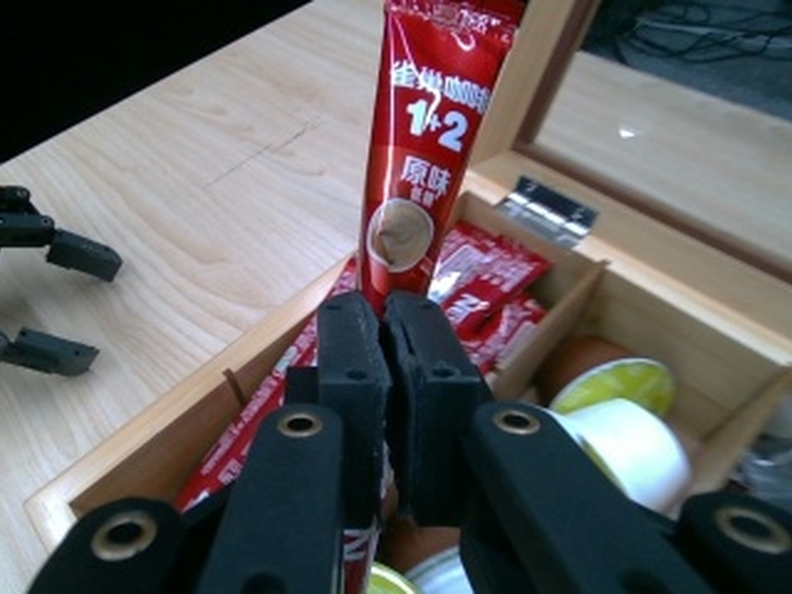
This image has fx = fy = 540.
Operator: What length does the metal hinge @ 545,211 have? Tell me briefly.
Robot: In the real world, the longest dimension of the metal hinge @ 545,211 is about 3.8 centimetres.
